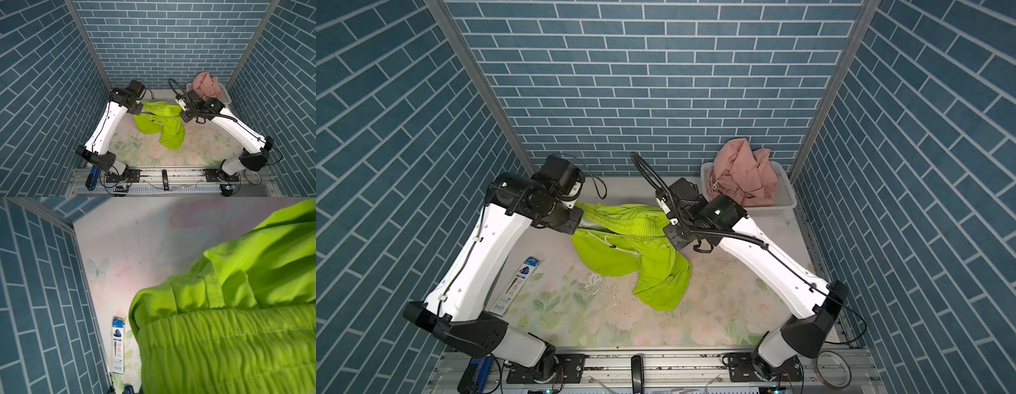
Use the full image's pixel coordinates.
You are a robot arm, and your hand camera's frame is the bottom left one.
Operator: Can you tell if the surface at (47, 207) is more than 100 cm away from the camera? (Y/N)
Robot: N
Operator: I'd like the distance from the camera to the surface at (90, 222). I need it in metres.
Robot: Roughly 0.457 m from the viewpoint.
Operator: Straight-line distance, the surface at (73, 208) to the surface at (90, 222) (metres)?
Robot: approx 0.074 m
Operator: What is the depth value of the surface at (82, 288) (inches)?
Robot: About 20.5 in from the camera.
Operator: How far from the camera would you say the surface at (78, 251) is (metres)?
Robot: Estimated at 0.512 m.
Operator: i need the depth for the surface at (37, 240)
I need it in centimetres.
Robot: Somewhere near 39.6 cm.
